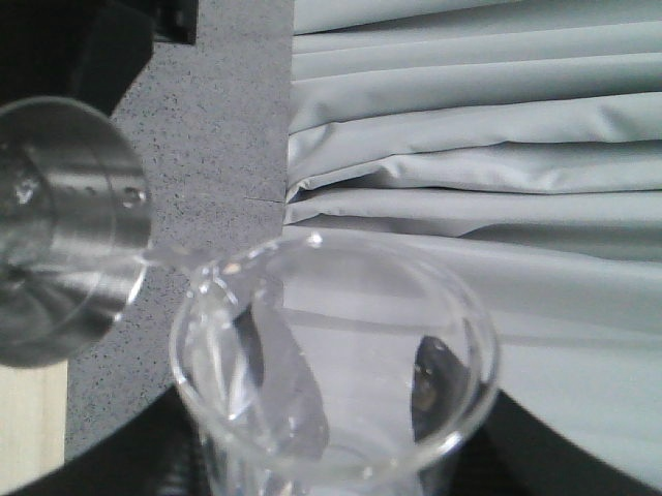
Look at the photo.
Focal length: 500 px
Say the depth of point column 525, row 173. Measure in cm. 53.1
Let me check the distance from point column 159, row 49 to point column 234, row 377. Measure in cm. 37.1
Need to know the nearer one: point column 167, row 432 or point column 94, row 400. point column 167, row 432
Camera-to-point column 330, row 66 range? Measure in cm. 61.2
